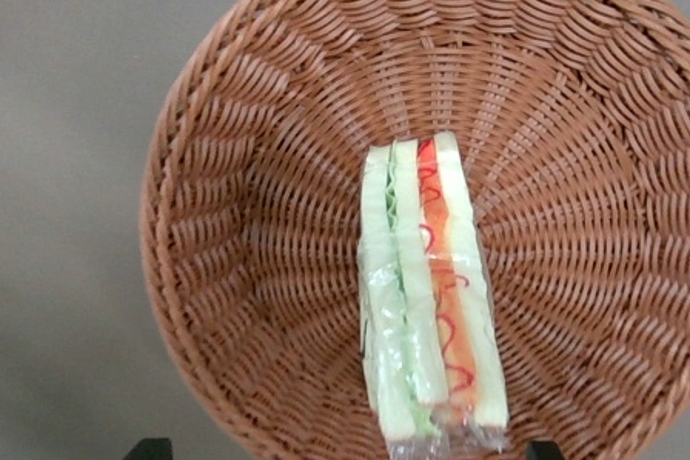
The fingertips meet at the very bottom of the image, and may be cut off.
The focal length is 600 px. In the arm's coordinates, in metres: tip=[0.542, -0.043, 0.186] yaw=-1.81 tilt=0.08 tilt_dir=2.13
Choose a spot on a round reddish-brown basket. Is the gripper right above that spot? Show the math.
Round reddish-brown basket: pixel (242, 268)
Spot straight below the gripper: (375, 356)
Gap right in the picture ~ -0.082 m
Gap up in the picture ~ 0.009 m
Picture right, in the arm's axes = (cos(yaw), sin(yaw)) = (cos(-1.81), sin(-1.81)) = (-0.237, -0.972)
Picture up, in the arm's axes = (-sin(yaw), cos(yaw)) = (0.972, -0.237)
Move = gap right * picture right + gap up * picture up = -0.082 * (-0.237, -0.972) + 0.009 * (0.972, -0.237) = (0.028, 0.078) m
New position = tip + move = (0.542, -0.043) + (0.028, 0.078) = (0.570, 0.035) m
Distance to move = sqrt(0.028**2 + 0.078**2) = 0.083 m
Lined up (within 0.02 m)? 0.083 >= 0.02, so no
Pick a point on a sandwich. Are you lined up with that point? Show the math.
Sandwich: pixel (425, 305)
Spot straight below the gripper: (375, 356)
Gap right in the picture ~ 0.020 m
Gap up in the picture ~ 0.015 m
Picture right, in the arm's axes = (cos(yaw), sin(yaw)) = (cos(-1.81), sin(-1.81)) = (-0.237, -0.972)
Picture up, in the arm's axes = (-sin(yaw), cos(yaw)) = (0.972, -0.237)
Move = gap right * picture right + gap up * picture up = 0.020 * (-0.237, -0.972) + 0.015 * (0.972, -0.237) = (0.010, -0.023) m
New position = tip + move = (0.542, -0.043) + (0.010, -0.023) = (0.552, -0.066) m
Distance to move = sqrt(0.010**2 + (-0.023)**2) = 0.025 m
Lined up (within 0.02 m)? 0.025 >= 0.02, so no
